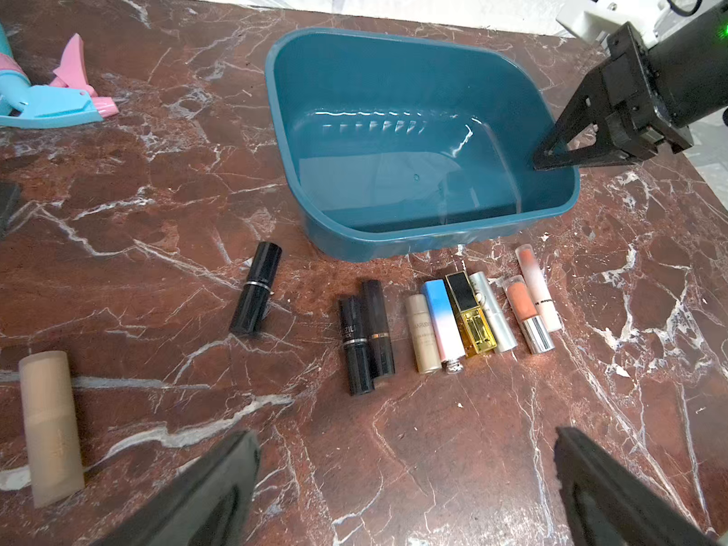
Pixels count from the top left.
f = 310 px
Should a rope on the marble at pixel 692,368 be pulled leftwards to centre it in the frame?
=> yes
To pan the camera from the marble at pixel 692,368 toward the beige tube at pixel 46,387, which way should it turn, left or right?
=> left
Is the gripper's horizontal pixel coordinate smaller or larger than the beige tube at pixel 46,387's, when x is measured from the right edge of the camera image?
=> smaller
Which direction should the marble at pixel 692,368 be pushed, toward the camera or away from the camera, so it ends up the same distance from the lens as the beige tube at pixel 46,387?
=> toward the camera
